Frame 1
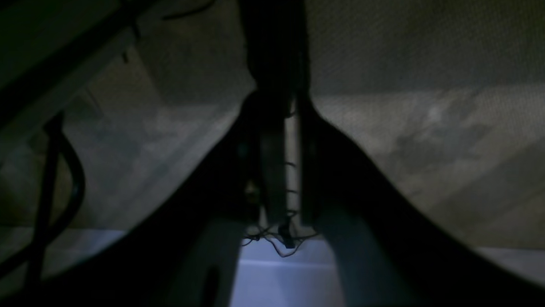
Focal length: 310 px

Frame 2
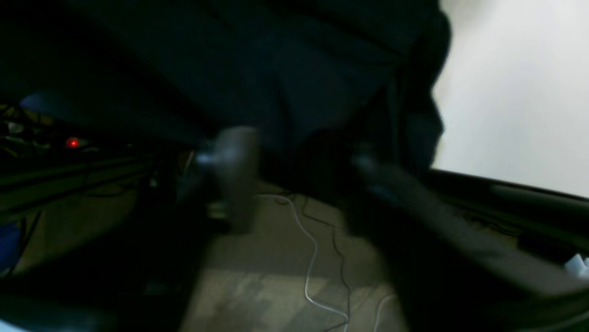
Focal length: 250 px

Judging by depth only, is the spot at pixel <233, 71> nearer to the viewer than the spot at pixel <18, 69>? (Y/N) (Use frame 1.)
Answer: N
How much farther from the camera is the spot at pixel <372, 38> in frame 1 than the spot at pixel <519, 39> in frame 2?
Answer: 0.410 m
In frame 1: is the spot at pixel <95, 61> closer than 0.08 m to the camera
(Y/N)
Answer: N
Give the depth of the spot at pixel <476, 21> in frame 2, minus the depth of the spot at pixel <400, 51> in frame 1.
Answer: -0.428 m
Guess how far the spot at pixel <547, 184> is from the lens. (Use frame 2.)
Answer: about 0.198 m
